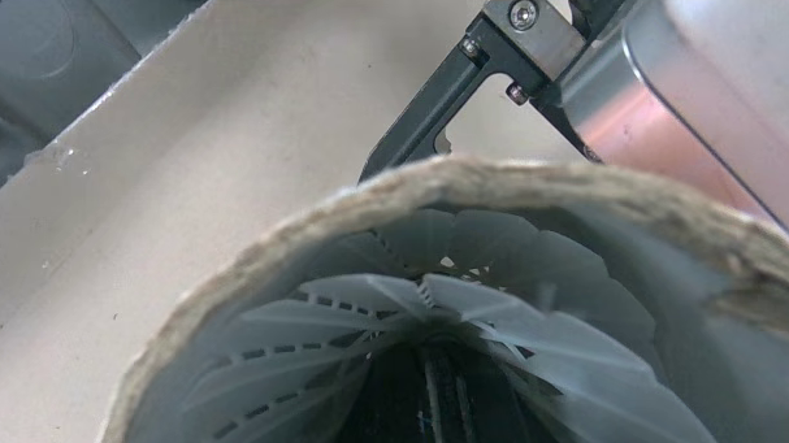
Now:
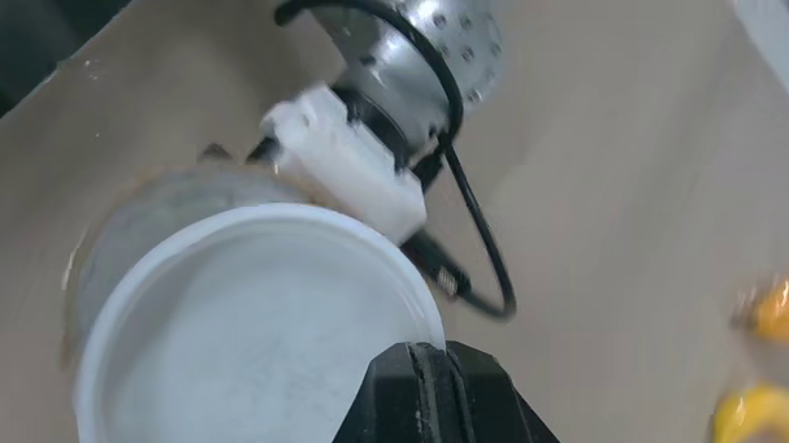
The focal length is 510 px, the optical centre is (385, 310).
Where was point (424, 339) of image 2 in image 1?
moved
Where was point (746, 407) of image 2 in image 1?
out of view
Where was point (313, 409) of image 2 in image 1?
out of view
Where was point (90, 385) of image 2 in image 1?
moved
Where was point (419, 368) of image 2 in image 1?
on the gripper
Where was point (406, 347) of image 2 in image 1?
on the gripper
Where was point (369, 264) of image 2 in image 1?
out of view
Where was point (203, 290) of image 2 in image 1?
out of view
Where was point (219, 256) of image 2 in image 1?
moved
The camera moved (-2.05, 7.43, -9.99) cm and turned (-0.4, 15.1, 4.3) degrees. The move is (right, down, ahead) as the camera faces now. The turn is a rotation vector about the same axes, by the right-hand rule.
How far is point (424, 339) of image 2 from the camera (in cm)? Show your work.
In image 1: it moved, so can't triangulate
Depth by eye ≈ 10.0 cm
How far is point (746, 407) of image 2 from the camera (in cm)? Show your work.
In image 1: out of view, so can't triangulate
Depth by eye ≈ 42.0 cm
